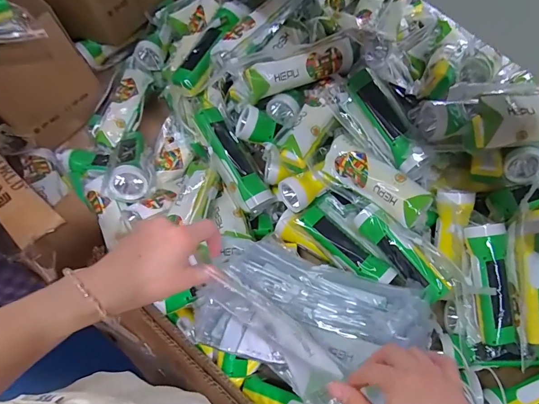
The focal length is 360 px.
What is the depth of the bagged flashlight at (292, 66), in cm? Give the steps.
Edges: (228, 91), (354, 49)
Physical size ≈ 20.7 cm
Size in pixels = √((354 − 228)² + (91 − 49)²) = 133 px
Depth = focal length × physical size ÷ size in pixels = 360 × 20.7 ÷ 133 = 56.0 cm
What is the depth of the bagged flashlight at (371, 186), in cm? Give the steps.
Edges: (328, 151), (428, 219)
Physical size ≈ 17.6 cm
Size in pixels = √((428 − 328)² + (219 − 151)²) = 121 px
Depth = focal length × physical size ÷ size in pixels = 360 × 17.6 ÷ 121 = 52.4 cm
